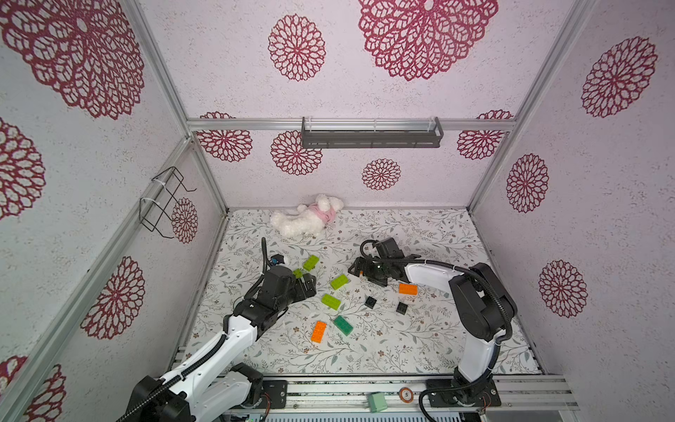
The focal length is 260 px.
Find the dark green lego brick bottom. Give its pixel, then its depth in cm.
(339, 321), 87.9 cm
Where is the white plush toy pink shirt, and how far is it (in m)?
(311, 220), 1.071 m
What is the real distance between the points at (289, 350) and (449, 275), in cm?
55.8
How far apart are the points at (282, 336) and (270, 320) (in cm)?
30.5
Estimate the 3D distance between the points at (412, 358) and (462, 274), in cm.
41.4
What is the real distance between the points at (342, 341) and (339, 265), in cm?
29.3
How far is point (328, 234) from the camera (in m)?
1.140
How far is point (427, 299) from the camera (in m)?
0.954
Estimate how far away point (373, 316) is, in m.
0.909
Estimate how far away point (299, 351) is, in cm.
83.6
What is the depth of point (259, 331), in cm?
57.4
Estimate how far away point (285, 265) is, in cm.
76.9
